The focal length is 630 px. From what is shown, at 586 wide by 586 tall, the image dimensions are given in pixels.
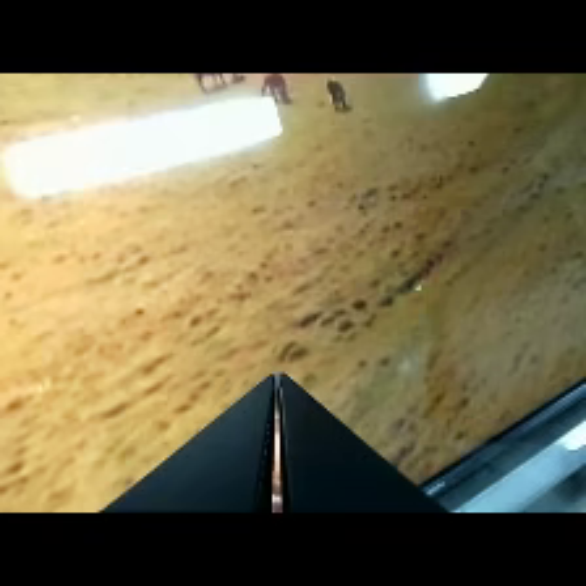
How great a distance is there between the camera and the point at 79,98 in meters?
0.427

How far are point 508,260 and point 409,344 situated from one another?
145 millimetres

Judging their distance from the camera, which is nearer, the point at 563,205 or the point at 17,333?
the point at 17,333

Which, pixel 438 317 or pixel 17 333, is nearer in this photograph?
pixel 17 333

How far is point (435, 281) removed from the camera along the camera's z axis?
1.880ft

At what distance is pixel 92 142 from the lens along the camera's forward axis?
43.1 cm

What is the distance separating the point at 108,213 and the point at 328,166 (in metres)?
0.186

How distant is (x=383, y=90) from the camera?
1.780 ft

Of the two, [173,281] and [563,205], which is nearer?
[173,281]

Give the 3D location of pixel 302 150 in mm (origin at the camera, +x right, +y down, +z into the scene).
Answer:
(23, -123, 506)

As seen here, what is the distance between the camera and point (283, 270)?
49.9 cm

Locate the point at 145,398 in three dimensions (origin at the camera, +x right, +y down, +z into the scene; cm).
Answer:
(-9.1, 6.8, 44.8)

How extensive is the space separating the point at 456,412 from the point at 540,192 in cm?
23.9

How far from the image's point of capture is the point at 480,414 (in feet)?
2.005

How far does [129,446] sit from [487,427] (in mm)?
361

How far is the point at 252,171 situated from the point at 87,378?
0.646ft

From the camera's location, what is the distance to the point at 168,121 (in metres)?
0.455

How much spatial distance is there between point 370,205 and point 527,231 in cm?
19.4

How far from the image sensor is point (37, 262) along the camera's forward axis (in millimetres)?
417

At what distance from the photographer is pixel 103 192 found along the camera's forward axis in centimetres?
43.4

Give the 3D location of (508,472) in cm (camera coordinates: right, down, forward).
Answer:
(23.2, 16.7, 61.9)
